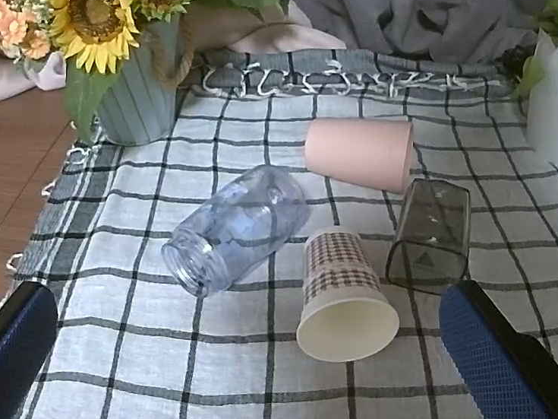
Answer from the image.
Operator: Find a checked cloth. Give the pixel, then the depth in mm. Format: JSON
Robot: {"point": [223, 412], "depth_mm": 290}
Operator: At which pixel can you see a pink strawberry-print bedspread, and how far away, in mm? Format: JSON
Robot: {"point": null, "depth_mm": null}
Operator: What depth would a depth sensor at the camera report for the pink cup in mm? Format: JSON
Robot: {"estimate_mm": 453}
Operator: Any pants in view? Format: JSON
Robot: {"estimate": false}
